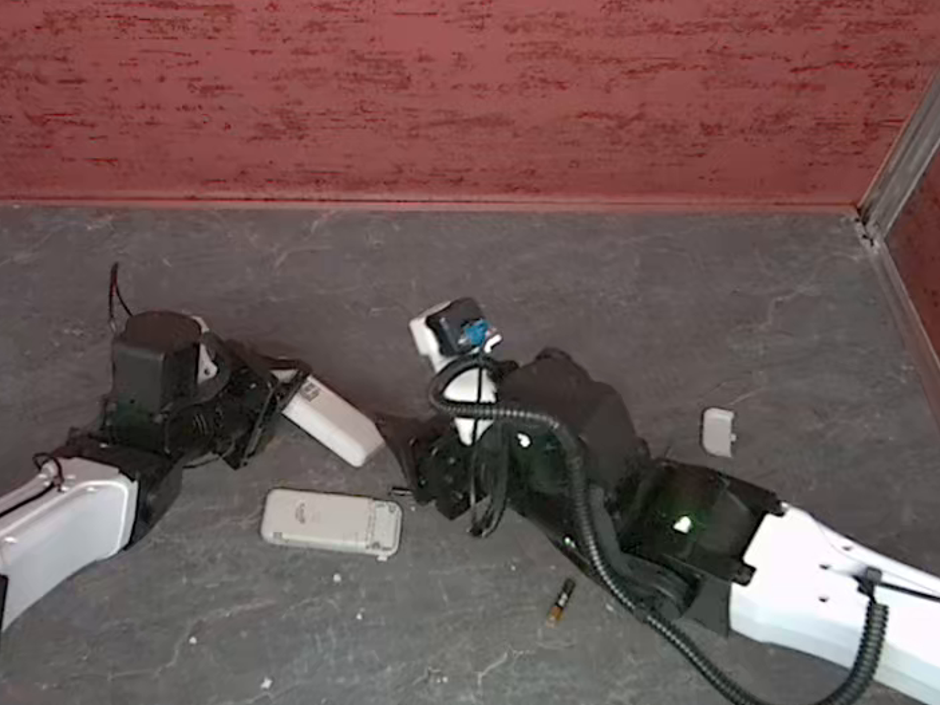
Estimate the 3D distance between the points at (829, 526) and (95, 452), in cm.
46.7
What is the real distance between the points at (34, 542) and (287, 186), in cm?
76.9
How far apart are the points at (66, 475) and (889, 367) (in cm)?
90.6
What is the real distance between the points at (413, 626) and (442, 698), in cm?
6.8
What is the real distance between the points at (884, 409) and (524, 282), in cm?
41.6
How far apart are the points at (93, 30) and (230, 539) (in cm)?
57.1
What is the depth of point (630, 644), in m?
0.887
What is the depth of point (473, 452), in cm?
65.1
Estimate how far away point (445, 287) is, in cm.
116.6
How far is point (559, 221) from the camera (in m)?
1.228
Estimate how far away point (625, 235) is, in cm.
122.0
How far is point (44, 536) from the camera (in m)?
0.563
